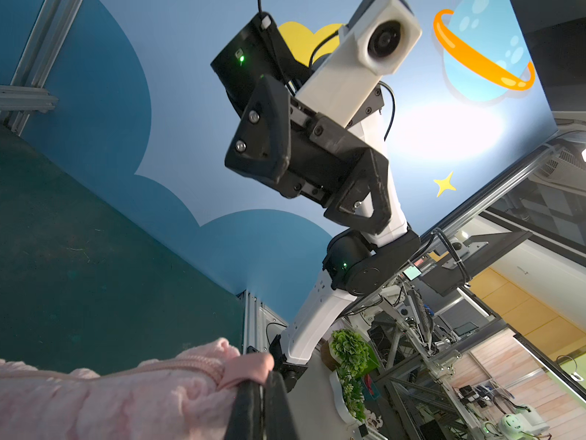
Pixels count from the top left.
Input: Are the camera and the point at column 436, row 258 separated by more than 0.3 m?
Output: yes
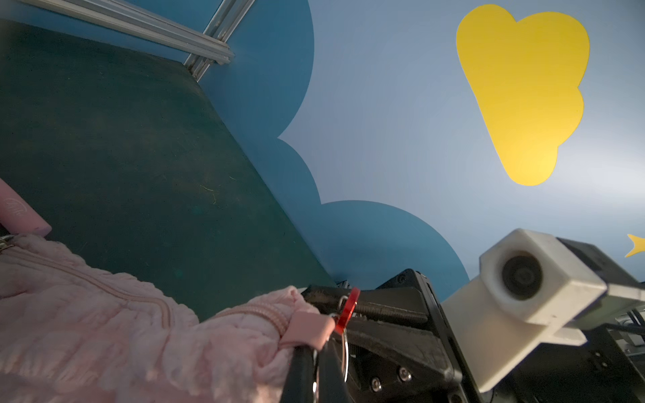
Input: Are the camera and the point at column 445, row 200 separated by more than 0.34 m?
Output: yes
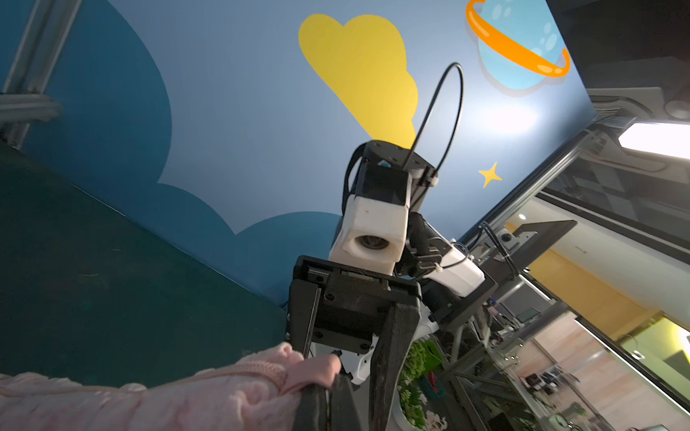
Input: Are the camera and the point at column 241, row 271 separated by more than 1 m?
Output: no
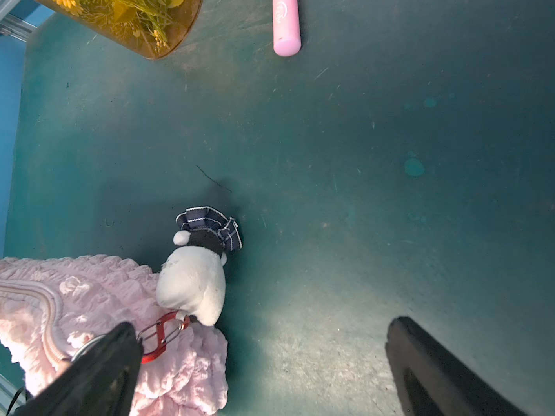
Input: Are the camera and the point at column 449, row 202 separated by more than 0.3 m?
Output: no
